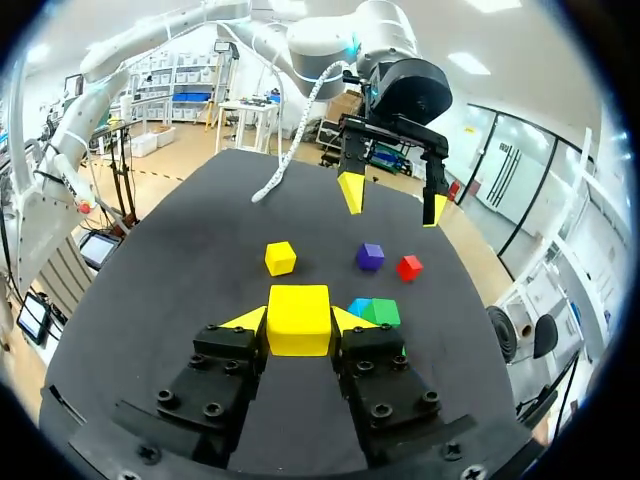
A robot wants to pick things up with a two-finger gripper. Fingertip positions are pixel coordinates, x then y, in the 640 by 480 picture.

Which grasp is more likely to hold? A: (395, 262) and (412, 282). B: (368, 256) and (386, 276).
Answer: A

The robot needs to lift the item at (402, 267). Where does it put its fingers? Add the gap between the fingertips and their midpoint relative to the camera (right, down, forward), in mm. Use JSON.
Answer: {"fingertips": [[395, 259], [420, 282]], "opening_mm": 62, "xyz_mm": [175, 66, 333]}

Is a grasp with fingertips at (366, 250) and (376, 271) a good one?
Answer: Yes

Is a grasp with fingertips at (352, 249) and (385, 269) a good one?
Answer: Yes

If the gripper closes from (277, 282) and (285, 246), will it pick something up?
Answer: Yes

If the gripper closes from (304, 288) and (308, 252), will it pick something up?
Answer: No

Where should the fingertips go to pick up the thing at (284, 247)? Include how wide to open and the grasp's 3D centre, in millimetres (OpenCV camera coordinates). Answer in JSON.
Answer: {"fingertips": [[265, 248], [291, 280]], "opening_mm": 64, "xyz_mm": [-38, 41, 278]}

